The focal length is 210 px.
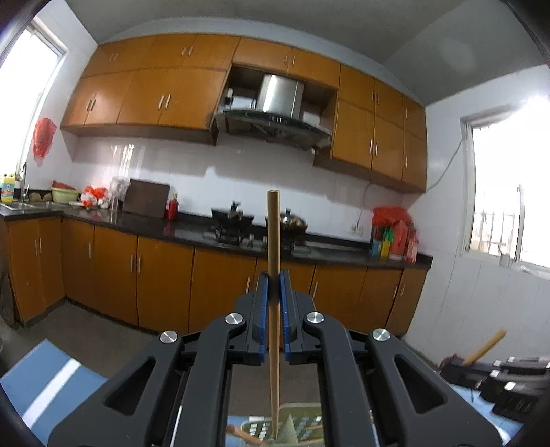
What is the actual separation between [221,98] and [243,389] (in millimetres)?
1982

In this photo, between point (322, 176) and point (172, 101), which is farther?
point (322, 176)

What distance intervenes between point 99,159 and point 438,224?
10.932ft

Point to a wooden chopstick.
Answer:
[274, 240]

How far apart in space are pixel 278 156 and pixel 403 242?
1.390 metres

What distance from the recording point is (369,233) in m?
2.041

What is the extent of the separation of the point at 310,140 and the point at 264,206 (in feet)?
2.245

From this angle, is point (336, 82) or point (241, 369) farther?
point (336, 82)

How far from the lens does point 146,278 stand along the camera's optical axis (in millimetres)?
1150

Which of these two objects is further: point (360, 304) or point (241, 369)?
point (360, 304)

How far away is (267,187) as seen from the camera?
183.0cm

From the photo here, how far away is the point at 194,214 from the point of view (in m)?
1.726

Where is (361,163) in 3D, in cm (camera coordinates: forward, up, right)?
(157.7, 48.9, 71.0)

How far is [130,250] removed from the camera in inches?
43.88

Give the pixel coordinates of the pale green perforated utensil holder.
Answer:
[292,424]

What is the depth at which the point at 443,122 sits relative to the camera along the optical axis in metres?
1.444

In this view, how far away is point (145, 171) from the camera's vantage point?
1.624 metres

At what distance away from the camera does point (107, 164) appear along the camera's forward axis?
1.539 meters

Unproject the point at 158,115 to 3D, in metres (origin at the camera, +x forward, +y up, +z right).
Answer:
(1.262, 0.805, -0.865)
